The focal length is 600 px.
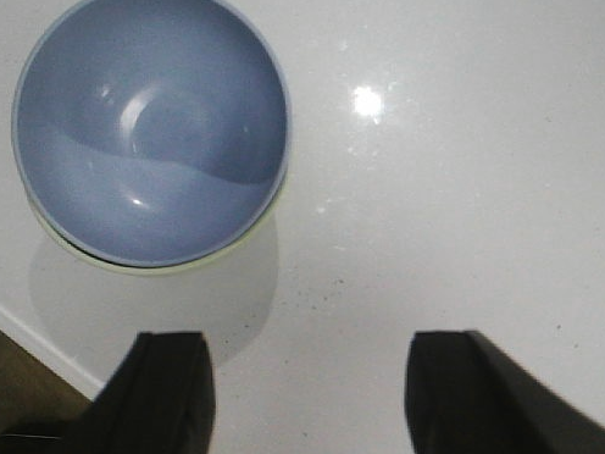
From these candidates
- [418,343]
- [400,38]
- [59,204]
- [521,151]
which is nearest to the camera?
[418,343]

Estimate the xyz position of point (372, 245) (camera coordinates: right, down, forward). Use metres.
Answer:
(0.040, 0.011, 0.346)

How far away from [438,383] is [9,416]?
109.4 cm

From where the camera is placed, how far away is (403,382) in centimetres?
32.0

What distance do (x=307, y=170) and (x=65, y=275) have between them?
0.498ft

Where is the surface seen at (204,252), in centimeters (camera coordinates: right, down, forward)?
(-4.7, 1.2, 28.4)

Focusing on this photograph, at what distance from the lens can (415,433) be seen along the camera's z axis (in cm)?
11.0

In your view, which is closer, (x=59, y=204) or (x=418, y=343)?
(x=418, y=343)

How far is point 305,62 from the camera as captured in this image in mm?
389

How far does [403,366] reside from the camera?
0.323 metres

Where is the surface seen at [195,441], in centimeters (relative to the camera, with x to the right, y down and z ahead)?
(-1.8, 3.5, 10.1)

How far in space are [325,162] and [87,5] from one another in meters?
0.155

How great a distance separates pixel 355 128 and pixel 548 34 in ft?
0.478

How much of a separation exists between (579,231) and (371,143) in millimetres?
130

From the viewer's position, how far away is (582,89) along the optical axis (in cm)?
38.2

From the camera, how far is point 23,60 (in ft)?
1.268

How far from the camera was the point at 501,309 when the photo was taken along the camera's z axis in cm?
33.4

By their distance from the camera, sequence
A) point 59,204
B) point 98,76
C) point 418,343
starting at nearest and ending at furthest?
point 418,343 → point 59,204 → point 98,76

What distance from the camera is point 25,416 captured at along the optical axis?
101.9 cm

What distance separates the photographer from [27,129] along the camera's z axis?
0.292 metres

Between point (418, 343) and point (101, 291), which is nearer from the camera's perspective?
point (418, 343)

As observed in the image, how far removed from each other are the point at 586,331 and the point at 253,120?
0.213 meters

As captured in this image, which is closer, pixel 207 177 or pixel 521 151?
pixel 207 177
